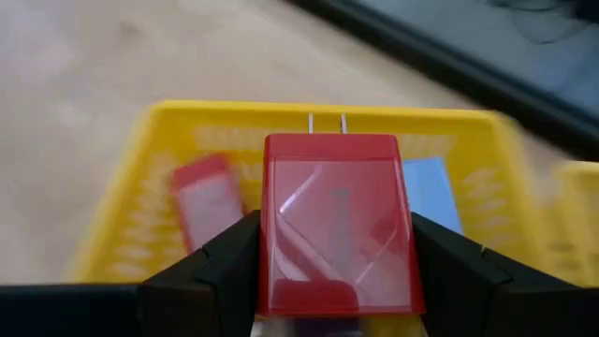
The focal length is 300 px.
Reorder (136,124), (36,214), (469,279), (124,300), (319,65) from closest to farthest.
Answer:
1. (124,300)
2. (469,279)
3. (36,214)
4. (136,124)
5. (319,65)

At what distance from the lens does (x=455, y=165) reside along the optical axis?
12.2 cm

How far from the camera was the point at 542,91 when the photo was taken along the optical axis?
7.13 inches

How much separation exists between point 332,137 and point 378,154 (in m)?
0.015

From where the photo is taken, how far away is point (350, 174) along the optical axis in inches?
3.49

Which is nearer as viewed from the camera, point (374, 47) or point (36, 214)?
point (36, 214)

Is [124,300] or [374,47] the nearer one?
[124,300]

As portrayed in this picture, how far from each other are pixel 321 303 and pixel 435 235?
0.035 metres

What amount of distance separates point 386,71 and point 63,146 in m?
0.219

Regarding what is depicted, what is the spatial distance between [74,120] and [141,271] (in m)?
0.147

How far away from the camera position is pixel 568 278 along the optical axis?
0.086m

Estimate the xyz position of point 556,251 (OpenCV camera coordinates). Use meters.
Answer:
(0.077, 0.025, 0.091)

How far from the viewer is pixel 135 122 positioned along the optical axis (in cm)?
19.8

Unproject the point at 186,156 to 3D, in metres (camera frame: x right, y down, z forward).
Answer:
(-0.051, -0.006, 0.134)

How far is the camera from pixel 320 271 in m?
0.077

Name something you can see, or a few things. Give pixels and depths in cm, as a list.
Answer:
- red block (334, 211): 8.4 cm

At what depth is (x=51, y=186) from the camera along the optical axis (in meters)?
0.175

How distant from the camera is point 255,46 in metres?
0.232
